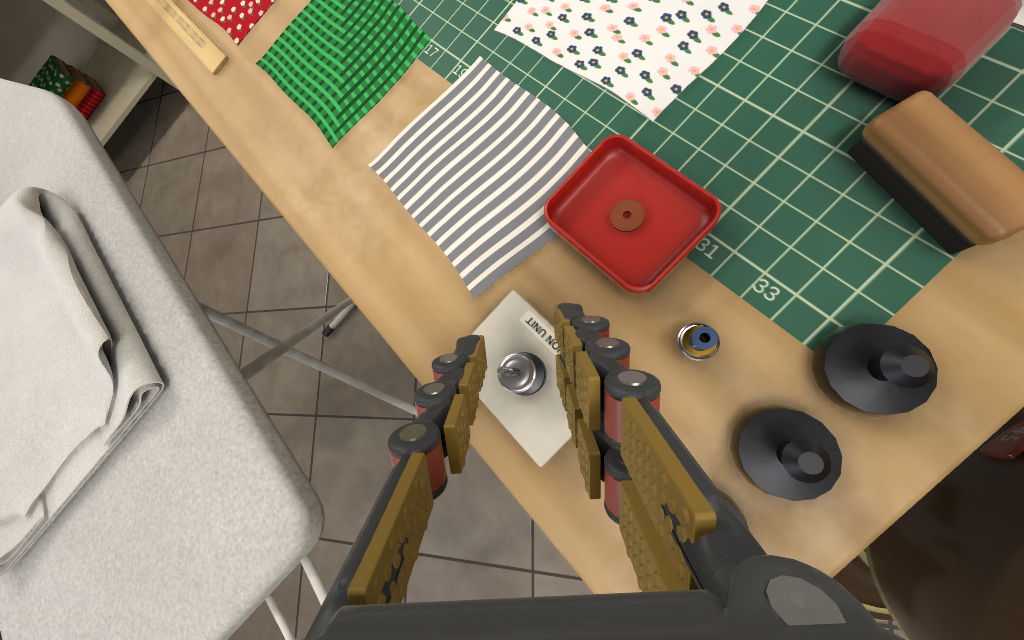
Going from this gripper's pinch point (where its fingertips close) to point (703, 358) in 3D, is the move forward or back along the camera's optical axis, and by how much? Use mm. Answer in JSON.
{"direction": "forward", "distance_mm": 89}

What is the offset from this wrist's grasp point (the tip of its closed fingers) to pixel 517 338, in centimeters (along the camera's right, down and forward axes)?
(0.0, -0.7, 11.8)

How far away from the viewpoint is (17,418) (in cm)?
40.6

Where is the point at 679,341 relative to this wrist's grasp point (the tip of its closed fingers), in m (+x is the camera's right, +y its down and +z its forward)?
(0.115, -0.006, 0.095)

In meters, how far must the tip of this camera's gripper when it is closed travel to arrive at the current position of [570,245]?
0.18

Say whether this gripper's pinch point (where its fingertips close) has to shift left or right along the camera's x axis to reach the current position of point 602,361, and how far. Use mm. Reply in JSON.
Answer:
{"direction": "right", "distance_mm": 24}

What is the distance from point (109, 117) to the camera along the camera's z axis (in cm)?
177.0

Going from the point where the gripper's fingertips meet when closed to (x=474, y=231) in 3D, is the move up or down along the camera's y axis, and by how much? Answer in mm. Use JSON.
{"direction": "up", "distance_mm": 103}

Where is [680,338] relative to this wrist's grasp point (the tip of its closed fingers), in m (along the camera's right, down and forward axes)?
(0.116, -0.008, 0.096)

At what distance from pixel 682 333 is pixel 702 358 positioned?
2.1 cm

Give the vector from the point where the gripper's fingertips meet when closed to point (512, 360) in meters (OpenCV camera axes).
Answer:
(-0.004, 0.007, 0.091)

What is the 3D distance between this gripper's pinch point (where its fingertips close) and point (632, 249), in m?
0.17

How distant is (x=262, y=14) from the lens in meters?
0.49

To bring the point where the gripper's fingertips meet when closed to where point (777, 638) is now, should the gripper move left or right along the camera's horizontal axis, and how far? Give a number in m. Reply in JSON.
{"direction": "right", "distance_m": 0.025}

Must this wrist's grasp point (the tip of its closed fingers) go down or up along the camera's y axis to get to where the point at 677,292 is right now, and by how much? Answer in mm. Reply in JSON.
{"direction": "up", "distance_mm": 42}

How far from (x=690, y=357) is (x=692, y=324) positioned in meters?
0.02

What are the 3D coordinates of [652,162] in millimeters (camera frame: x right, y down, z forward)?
(109, -123, 288)

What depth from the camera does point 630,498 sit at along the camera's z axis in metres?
0.10

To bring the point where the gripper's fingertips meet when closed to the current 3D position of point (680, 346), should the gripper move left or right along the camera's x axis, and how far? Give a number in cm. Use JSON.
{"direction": "right", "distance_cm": 11.5}
